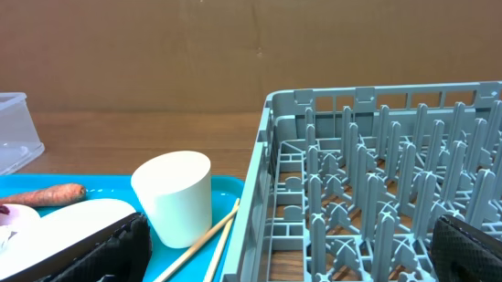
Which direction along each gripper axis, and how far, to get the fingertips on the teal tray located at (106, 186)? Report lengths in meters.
Go 0.265 meters left, 0.190 meters down and 0.271 meters forward.
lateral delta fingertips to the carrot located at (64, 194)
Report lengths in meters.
Close to 0.292 meters left.
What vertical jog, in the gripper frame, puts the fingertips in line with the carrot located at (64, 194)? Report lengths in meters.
The gripper's vertical error to the carrot located at (64, 194), expressed in its own frame, is 0.173 meters down.
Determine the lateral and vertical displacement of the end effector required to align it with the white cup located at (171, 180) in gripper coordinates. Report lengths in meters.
Move 0.118 meters left and 0.103 meters down.
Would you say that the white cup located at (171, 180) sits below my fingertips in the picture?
No.
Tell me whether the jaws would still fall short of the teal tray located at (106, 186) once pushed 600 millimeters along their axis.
No.
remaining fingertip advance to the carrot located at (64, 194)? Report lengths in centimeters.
It's 23.1 centimeters.
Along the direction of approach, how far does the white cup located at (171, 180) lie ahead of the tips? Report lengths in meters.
Looks like 0.168 meters.
